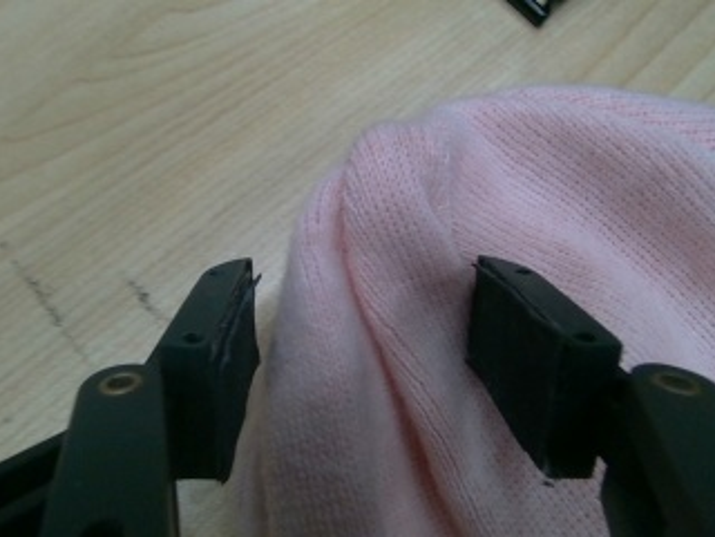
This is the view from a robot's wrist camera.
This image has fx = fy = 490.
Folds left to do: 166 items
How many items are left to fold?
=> There are 166 items left to fold.
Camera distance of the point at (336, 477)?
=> approximately 9.1 centimeters
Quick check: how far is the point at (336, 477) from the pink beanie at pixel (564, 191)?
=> approximately 8.7 centimeters
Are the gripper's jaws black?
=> Yes, the gripper's jaws are black.
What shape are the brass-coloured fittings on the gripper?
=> Round, like small rings
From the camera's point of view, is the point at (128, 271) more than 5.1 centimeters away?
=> yes
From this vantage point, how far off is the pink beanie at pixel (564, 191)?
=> approximately 12.5 centimeters
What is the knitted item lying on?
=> A pale wood-grain surface
